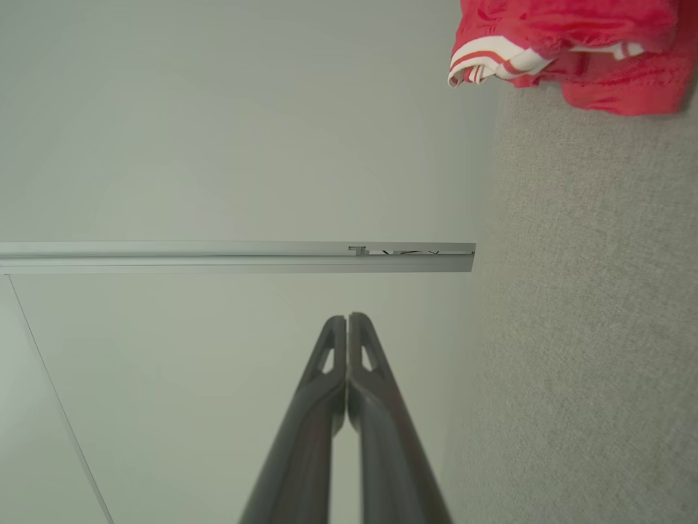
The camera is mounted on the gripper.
Q: So how far away from us is the surface at (90, 482) in this picture? Give it in cm.
A: 101.8 centimeters.
Q: What's the 3D distance the surface at (310, 247) to the surface at (109, 87)? Give it in cm.
A: 47.1 centimeters.
Q: Is the surface at (381, 140) more distant from the camera than 100 centimeters? Yes or no?
A: No.
Q: Depth check: which is nearer the camera, the surface at (693, 68) or the surface at (416, 111)?
A: The surface at (693, 68).
Q: I want to know how far the surface at (160, 365) is from the camera. Give it in cm.
A: 86.9 centimeters.
Q: Range to the surface at (109, 87)? Give it in cm.
A: 66.4 centimeters.
Q: Depth of the surface at (310, 247) from the viewer? Give it in cm.
A: 75.3 centimeters.
